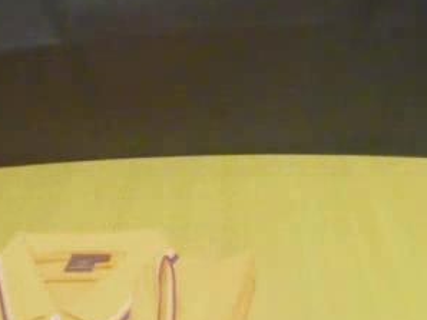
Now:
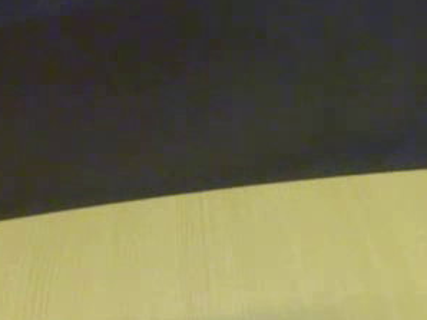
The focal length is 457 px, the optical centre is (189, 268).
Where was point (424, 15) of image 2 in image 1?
[388, 51]
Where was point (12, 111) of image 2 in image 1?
[130, 86]
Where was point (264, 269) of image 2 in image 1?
[276, 199]
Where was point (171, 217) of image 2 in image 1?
[218, 171]
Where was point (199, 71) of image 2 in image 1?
[249, 76]
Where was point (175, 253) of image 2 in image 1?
[219, 188]
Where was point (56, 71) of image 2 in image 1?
[165, 64]
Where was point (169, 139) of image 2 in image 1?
[225, 119]
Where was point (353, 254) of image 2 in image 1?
[335, 197]
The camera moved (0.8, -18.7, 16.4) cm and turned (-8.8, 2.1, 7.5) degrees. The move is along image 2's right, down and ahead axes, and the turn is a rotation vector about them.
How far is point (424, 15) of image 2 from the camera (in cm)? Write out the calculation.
In image 1: (388, 51)
Lens distortion: too large to triangulate
Depth ≈ 25.9 cm
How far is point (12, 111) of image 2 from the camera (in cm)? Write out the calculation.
In image 1: (130, 86)
Lens distortion: too large to triangulate
Depth ≈ 32.5 cm
